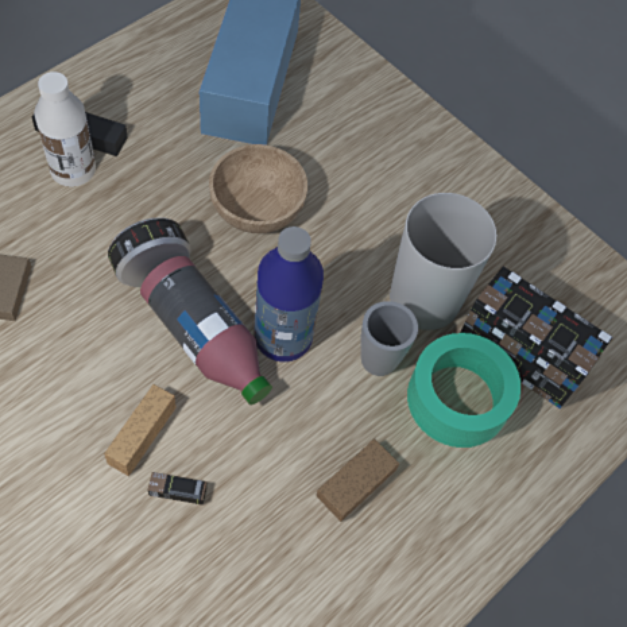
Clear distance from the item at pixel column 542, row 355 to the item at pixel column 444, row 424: 6 mm
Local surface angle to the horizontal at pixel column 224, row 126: 90°
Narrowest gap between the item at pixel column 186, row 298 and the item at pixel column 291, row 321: 7 mm
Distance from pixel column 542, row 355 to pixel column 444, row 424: 124 mm
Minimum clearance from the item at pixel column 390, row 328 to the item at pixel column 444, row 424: 13 mm
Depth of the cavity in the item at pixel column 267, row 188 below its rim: 44 mm
